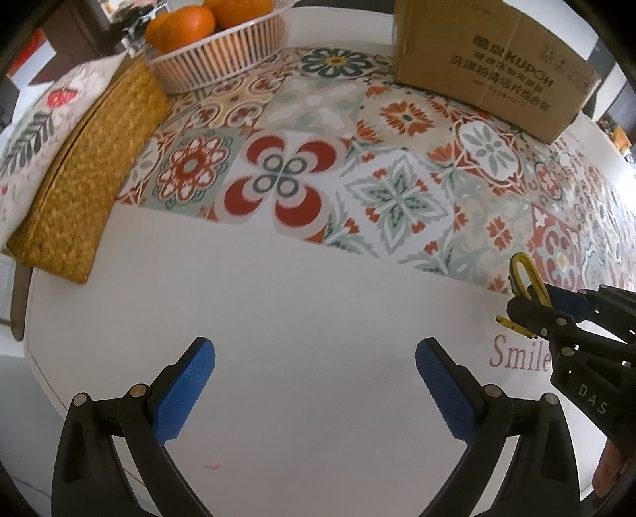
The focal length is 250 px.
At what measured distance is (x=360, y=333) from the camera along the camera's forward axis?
0.487ft

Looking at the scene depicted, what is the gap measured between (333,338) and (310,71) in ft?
0.94

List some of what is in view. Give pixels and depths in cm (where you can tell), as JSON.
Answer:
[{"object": "cardboard box", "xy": [489, 59]}, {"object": "patterned tile mat", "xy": [357, 167], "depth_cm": 17.6}, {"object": "woven yellow case", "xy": [83, 170]}]

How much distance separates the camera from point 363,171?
0.575 feet

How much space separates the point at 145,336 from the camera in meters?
0.16

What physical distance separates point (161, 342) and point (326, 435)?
5.44 inches

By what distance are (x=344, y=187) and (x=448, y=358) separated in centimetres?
13.5

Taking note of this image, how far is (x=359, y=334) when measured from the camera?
0.15 m

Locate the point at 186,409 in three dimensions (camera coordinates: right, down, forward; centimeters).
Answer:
(-5.0, 5.4, 7.5)

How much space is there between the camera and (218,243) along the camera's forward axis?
0.557 ft

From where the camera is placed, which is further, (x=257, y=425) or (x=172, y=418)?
(x=257, y=425)

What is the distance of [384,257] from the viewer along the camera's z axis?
159mm

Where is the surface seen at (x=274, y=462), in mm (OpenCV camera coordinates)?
(-28, 133, 130)

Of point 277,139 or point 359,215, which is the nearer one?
point 359,215

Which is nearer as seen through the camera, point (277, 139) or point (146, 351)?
point (146, 351)

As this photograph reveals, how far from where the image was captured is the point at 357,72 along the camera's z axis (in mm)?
213

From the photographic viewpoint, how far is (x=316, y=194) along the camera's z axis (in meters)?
0.17

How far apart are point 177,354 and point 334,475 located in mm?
143
